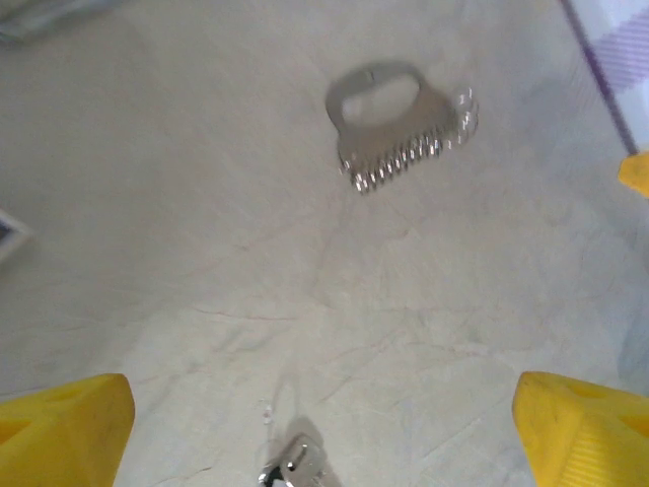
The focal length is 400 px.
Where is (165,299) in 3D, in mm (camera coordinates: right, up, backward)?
(-78, -28, -202)

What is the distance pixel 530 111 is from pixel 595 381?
0.286m

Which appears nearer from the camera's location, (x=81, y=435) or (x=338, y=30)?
(x=81, y=435)

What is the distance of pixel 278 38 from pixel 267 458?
27.1cm

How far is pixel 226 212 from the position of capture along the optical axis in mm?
231

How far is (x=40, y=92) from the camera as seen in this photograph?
19.8 centimetres

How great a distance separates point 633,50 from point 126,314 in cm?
74.6

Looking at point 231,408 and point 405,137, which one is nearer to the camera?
point 231,408

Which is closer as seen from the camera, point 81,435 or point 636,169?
point 81,435

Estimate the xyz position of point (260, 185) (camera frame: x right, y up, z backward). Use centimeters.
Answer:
(-3.6, 3.7, -24.6)

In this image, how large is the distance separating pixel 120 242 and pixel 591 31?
745mm

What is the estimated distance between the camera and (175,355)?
198 millimetres

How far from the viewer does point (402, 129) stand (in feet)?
1.065

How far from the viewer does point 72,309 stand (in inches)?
7.13

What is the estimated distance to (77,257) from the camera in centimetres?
18.8

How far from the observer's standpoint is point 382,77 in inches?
12.95

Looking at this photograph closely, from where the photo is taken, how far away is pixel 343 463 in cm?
22.6
